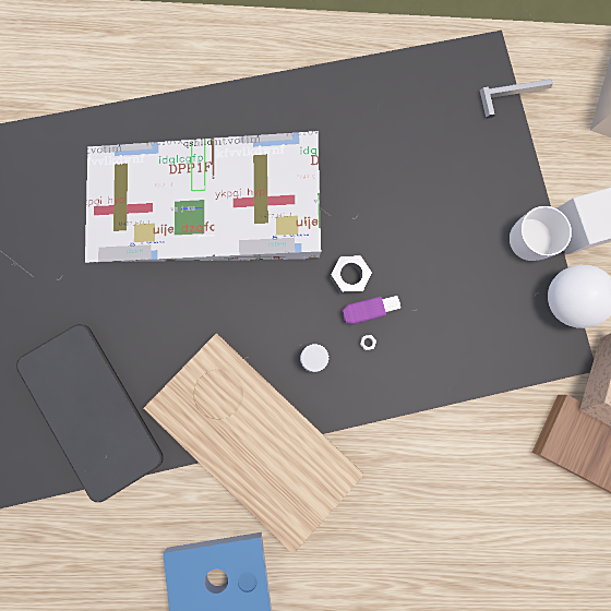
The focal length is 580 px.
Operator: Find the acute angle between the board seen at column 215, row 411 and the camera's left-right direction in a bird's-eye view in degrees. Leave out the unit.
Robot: 43
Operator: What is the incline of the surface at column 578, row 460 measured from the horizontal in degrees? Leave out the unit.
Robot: 0
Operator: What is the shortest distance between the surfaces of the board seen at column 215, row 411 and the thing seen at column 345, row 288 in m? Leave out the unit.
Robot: 0.10
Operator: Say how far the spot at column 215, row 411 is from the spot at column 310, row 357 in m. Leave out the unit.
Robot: 0.10
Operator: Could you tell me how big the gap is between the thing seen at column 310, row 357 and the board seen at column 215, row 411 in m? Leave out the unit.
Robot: 0.03
